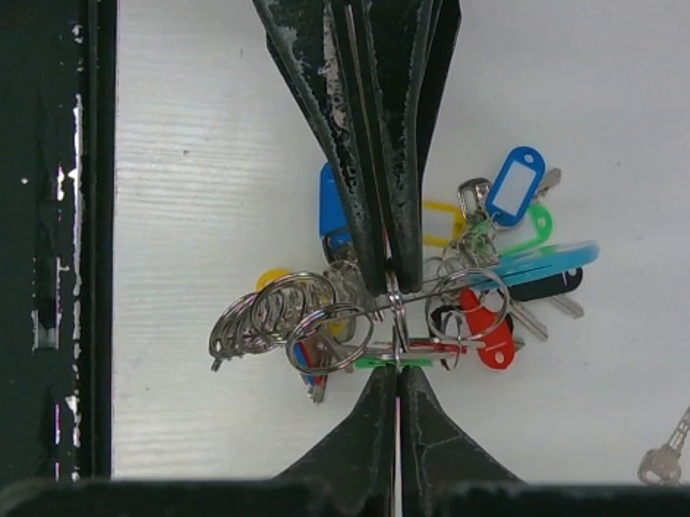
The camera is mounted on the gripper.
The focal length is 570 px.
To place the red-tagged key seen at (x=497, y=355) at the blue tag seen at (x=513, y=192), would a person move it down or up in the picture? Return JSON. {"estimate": "up"}
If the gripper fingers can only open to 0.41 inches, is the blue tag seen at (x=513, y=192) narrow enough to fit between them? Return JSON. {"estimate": false}
